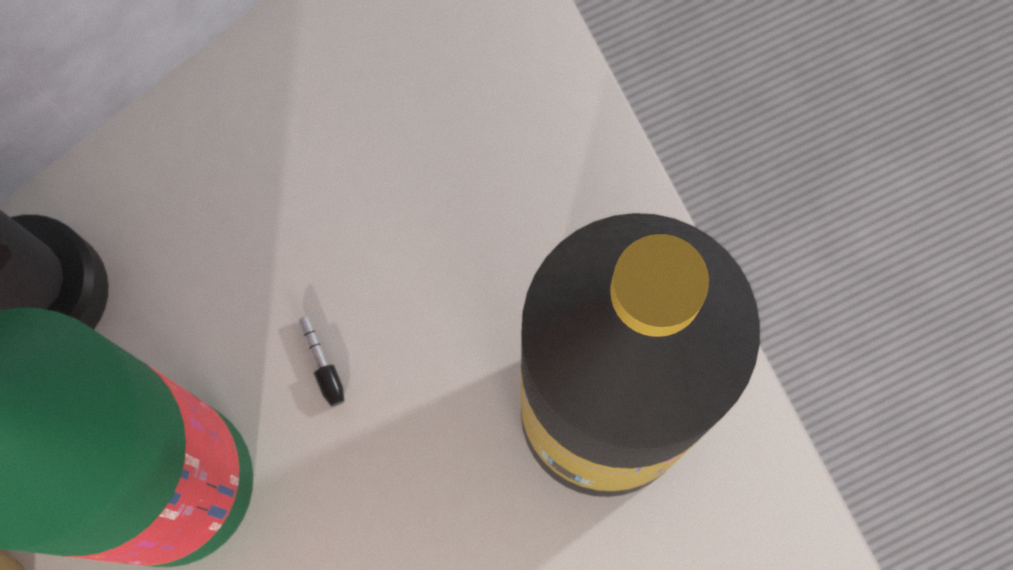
(1) Distance of the bottle at (x=631, y=350) from the lens in inches? Format: JSON
Solution: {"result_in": 18.7}
(2) Measure the spot at (x=352, y=74) to the plug at (x=324, y=370), straight line. [inches] Format: JSON
Solution: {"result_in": 6.7}
(3) Give me the depth of the plug at (x=324, y=370). [inches] Format: JSON
Solution: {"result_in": 29.4}
